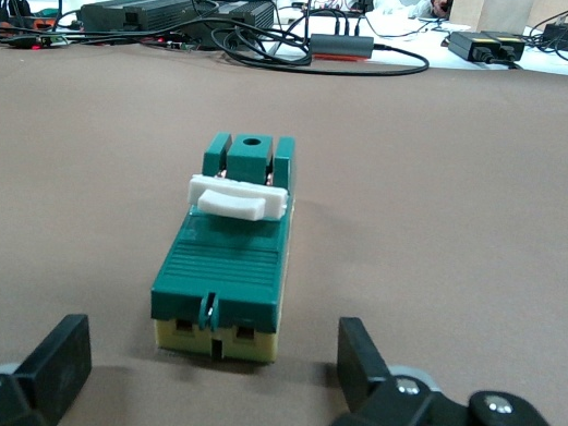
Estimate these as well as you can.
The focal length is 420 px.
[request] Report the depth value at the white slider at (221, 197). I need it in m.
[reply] approximately 0.160 m
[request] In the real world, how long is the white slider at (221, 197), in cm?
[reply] approximately 3.9 cm
